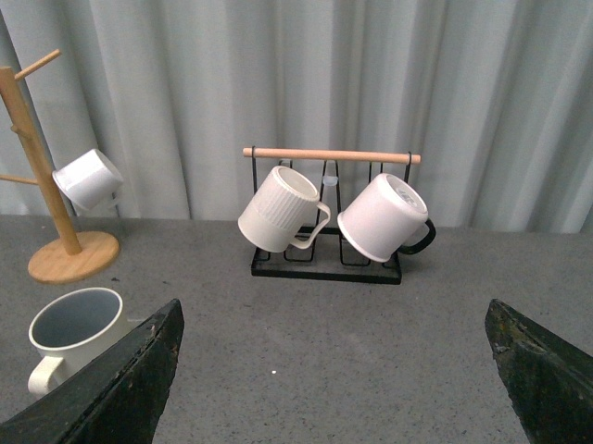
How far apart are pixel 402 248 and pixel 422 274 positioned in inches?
2.92

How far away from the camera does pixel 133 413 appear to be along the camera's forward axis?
74 mm

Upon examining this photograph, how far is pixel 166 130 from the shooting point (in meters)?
0.618

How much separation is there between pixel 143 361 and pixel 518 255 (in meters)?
0.669

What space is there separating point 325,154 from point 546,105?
364mm

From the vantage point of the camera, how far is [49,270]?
0.558 m

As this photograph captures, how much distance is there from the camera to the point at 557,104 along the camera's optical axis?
566 mm

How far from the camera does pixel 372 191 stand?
475mm

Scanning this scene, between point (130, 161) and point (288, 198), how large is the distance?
33.4 cm

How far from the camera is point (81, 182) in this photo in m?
0.519

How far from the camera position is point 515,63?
57.0 centimetres

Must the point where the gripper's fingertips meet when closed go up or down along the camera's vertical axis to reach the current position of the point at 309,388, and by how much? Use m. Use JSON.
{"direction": "down", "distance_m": 0.151}

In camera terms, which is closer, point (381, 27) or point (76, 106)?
point (381, 27)

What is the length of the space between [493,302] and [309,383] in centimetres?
33.9

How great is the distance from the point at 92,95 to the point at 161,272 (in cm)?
32.1

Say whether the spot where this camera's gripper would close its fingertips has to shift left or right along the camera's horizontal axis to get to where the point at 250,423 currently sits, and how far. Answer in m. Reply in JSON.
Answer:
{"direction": "left", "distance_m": 0.054}

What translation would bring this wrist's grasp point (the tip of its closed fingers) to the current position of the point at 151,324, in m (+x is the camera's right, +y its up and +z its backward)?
(-0.041, 0.000, 0.016)

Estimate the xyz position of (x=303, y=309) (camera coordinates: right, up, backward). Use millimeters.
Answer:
(8, -112, -499)

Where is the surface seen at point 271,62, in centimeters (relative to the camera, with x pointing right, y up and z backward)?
(-3.9, 25.7, -57.4)

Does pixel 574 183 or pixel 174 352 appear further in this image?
pixel 574 183

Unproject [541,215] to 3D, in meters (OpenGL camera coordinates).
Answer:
(0.459, 0.020, -0.688)

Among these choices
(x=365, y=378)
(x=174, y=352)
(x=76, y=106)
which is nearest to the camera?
(x=174, y=352)

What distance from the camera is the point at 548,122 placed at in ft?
1.907

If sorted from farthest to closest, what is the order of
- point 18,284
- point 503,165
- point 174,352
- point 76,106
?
point 503,165
point 76,106
point 18,284
point 174,352

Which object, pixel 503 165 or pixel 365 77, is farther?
pixel 503 165

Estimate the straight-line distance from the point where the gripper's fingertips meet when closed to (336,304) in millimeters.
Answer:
417

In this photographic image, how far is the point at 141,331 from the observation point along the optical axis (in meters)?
0.082
